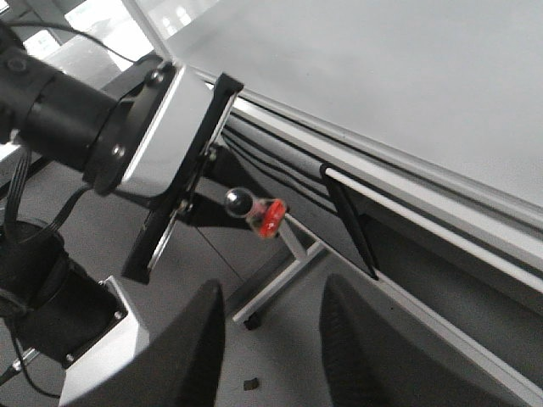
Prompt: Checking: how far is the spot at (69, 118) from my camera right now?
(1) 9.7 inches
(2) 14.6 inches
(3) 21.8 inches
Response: 1

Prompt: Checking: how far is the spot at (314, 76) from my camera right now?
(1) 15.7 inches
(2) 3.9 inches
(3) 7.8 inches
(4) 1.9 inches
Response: 1

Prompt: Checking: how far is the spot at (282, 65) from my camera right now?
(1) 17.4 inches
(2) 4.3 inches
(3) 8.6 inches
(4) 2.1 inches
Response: 1

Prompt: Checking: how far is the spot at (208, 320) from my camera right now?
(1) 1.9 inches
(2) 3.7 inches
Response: 2

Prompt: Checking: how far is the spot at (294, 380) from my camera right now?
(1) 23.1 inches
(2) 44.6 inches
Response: 2

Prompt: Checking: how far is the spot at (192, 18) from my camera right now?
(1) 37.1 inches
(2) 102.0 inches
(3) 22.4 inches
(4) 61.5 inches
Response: 3

